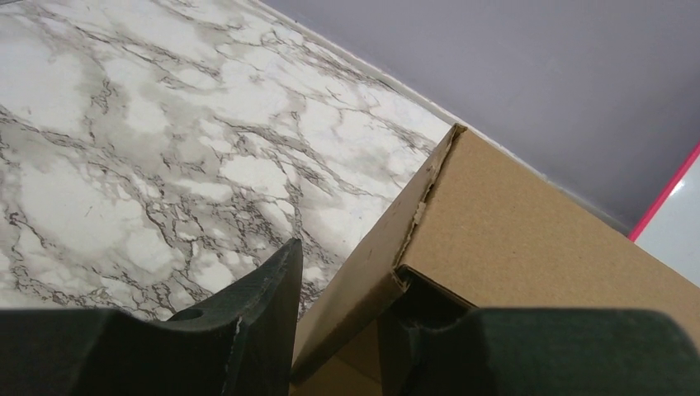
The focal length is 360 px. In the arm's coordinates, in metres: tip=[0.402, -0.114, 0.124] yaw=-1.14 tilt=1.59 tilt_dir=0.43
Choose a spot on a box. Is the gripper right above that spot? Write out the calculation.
Box: pixel (480, 230)
Where the gripper would land: (273, 338)
Gap right in the image ≈ 0.014 m
Gap up in the image ≈ -0.033 m (measured parallel to the ground, though from here the point appears above the landing spot)
Image right, in the arm's axes = (cos(yaw), sin(yaw)) = (cos(-1.14), sin(-1.14)) = (0.418, -0.909)
Image up, in the arm's axes = (-sin(yaw), cos(yaw)) = (0.909, 0.418)
Move = gap right × image right + gap up × image up = 0.014 × (0.418, -0.909) + (-0.033) × (0.909, 0.418) = (-0.024, -0.027) m
Goal = tip + move = (0.402, -0.114) + (-0.024, -0.027) = (0.378, -0.141) m
Distance to move = √((-0.024)² + (-0.027)²) = 0.036 m
Lined up (within 0.02 m)? 0.036 ≥ 0.02, so no
